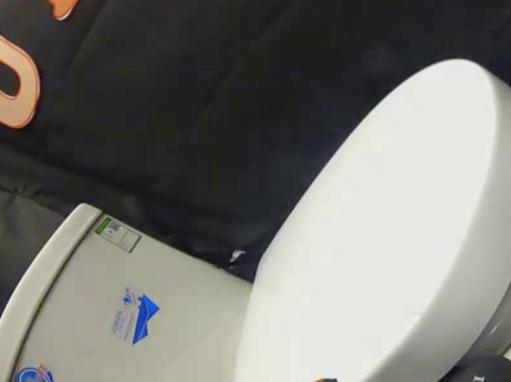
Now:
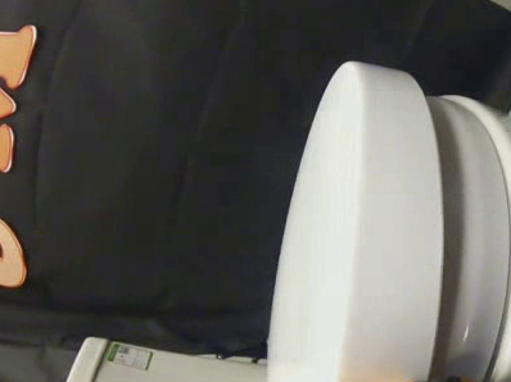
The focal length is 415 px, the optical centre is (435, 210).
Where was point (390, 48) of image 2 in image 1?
[472, 30]
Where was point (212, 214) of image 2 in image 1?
[234, 122]
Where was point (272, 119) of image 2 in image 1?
[331, 55]
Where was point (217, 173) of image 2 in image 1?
[257, 87]
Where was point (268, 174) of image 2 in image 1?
[304, 103]
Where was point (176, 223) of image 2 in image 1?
[197, 119]
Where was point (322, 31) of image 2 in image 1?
out of view
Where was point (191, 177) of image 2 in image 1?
[232, 82]
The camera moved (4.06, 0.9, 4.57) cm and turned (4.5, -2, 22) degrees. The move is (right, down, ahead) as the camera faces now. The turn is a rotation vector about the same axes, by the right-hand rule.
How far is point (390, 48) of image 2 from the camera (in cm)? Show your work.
In image 1: (472, 30)
Lens distortion: too large to triangulate
Estimated depth ≈ 93.1 cm
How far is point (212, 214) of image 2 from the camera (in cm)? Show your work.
In image 1: (234, 122)
Lens distortion: too large to triangulate
Estimated depth ≈ 104.9 cm
